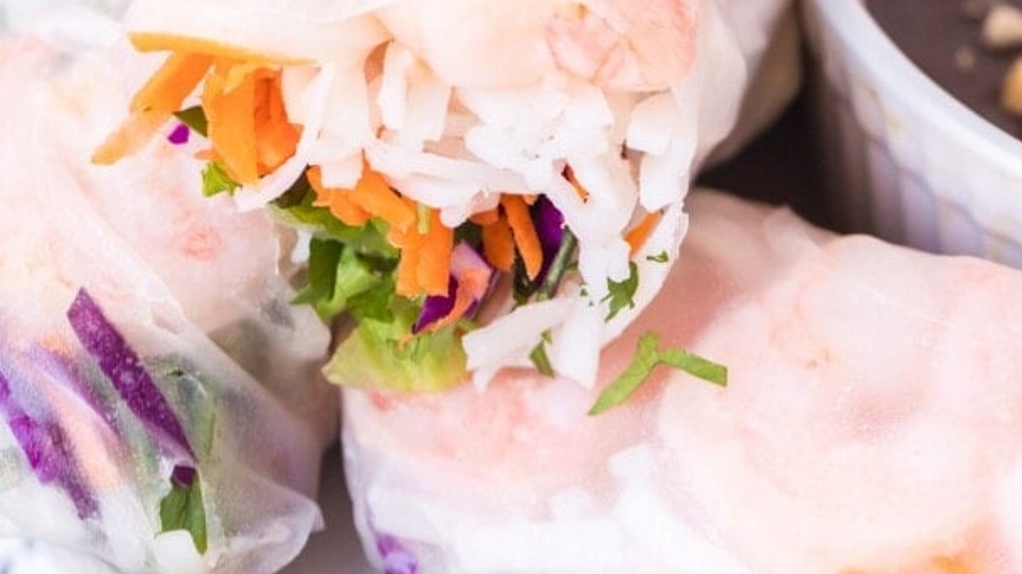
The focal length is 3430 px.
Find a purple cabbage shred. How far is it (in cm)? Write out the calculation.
Location: (127, 372)
Edge pixels: (74, 297), (191, 455)
Apparent size = sqrt((191 - 74)^2 + (455 - 297)^2) = 197 px
True size ≈ 1.5 cm
Distance = focal length * true size / apparent size = 3430 * 1.5 / 197 = 26.1 cm
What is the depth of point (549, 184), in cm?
25.6
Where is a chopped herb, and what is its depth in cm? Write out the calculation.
Location: (652, 362)
Edge pixels: (588, 409), (723, 364)
Apparent size = sqrt((723 - 588)^2 + (409 - 364)^2) = 142 px
True size ≈ 1.1 cm
Distance = focal length * true size / apparent size = 3430 * 1.1 / 142 = 26.6 cm
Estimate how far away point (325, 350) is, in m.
0.277
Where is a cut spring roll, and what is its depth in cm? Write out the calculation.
Location: (468, 86)
Edge pixels: (135, 41), (736, 116)
Apparent size = sqrt((736 - 135)^2 + (116 - 41)^2) = 606 px
True size ≈ 4.6 cm
Distance = focal length * true size / apparent size = 3430 * 4.6 / 606 = 26.0 cm
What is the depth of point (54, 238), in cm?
26.7
